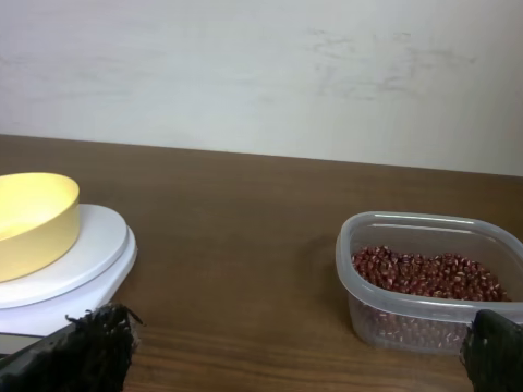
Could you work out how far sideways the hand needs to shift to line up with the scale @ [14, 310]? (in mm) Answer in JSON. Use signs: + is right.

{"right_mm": -225}

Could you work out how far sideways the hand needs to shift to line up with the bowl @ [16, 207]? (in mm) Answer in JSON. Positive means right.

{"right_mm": -279}

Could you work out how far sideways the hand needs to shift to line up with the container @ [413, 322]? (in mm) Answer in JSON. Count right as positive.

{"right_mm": 81}

